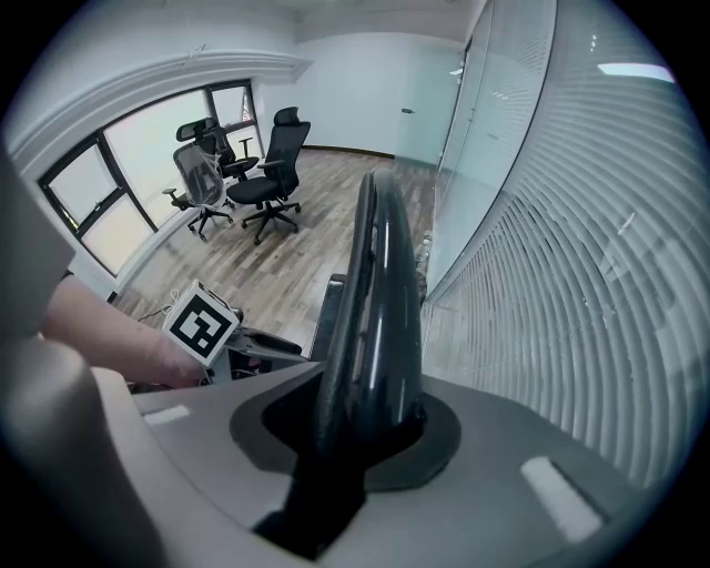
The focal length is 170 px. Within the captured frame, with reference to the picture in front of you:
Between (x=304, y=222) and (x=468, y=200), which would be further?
(x=304, y=222)

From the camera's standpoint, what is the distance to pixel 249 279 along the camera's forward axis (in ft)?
4.292

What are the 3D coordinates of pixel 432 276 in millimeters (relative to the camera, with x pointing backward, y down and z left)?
(-1200, -47, -629)

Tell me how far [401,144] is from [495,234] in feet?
12.046

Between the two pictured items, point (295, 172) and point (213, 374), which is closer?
point (213, 374)

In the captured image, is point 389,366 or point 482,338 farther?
point 482,338

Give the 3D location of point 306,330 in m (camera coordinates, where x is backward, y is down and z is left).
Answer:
(-1.067, 0.312, 0.284)

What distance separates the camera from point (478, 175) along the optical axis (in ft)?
2.259

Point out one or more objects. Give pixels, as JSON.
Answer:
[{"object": "black backrest", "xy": [383, 279]}]

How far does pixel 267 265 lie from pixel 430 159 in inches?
147.97

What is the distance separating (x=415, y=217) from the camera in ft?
5.965

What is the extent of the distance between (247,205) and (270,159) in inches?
34.43

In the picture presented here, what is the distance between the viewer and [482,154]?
2.164ft

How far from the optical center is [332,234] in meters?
1.617

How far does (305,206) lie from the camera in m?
1.937

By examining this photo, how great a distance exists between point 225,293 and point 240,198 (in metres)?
0.830

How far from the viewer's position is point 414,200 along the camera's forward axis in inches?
81.63

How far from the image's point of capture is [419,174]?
268.3 centimetres
